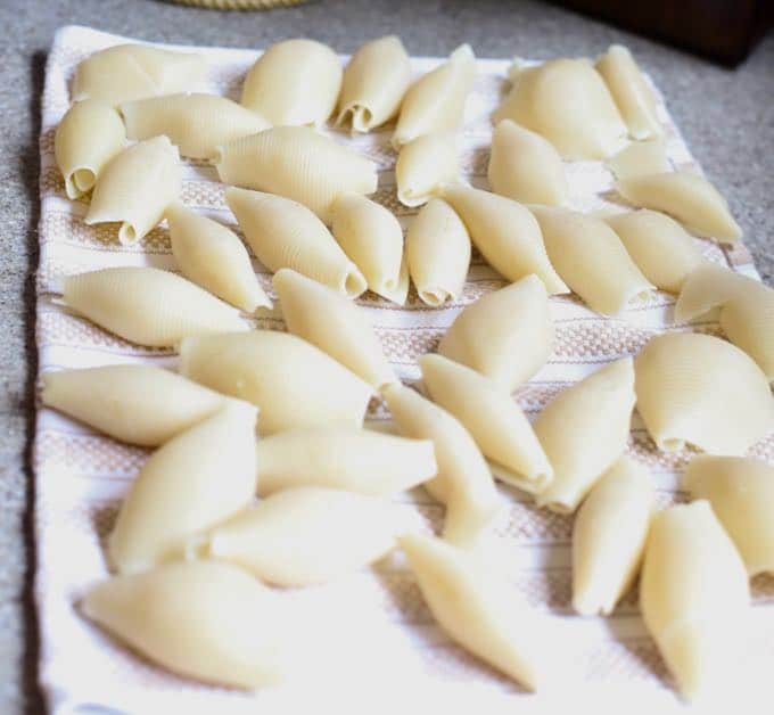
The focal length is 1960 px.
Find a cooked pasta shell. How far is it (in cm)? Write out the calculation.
Location: (197, 621)
Edges: (88, 593), (281, 648)
Apparent size = √((281 − 88)² + (648 − 593)²) = 201 px
Actual size ≈ 6.0 cm
Distance from the camera = focal length × actual size ÷ apparent size = 1960 × 6.0 ÷ 201 = 58.5 cm
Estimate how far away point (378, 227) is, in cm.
75.8
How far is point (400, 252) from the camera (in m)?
0.76
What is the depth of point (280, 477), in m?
0.64
